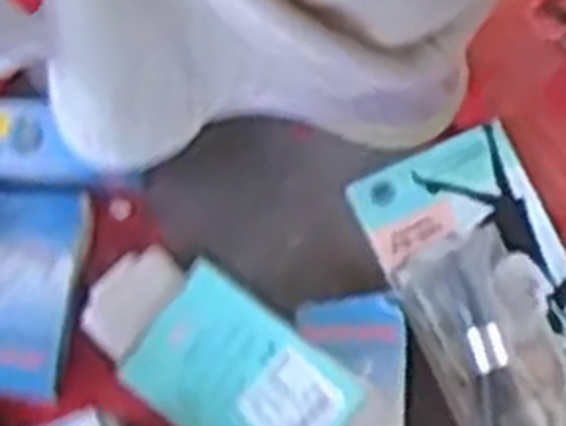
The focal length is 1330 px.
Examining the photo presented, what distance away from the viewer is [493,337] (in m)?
0.667

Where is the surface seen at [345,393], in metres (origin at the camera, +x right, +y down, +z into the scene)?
(0.029, 0.084, 0.624)

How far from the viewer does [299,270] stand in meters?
0.715

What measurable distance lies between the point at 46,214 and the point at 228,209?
9.7 centimetres

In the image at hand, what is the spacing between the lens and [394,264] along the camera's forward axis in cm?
70.4

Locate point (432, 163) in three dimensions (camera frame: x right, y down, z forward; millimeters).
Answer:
(80, -27, 711)

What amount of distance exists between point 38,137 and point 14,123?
1.4 cm

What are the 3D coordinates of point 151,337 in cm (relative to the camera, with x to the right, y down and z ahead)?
(-6.3, 6.0, 65.3)

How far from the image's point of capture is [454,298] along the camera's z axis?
0.680 metres

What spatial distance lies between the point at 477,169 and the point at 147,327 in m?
0.193

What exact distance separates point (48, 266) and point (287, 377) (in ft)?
0.482

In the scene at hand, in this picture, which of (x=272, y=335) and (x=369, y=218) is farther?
(x=369, y=218)

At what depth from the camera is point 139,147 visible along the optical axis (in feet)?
1.905

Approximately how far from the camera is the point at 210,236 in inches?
28.57

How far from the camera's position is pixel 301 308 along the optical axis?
0.678 m

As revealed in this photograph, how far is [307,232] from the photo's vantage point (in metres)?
0.715

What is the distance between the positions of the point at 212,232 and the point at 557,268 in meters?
0.186

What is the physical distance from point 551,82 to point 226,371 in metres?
0.241

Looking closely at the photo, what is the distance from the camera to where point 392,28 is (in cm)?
43.3
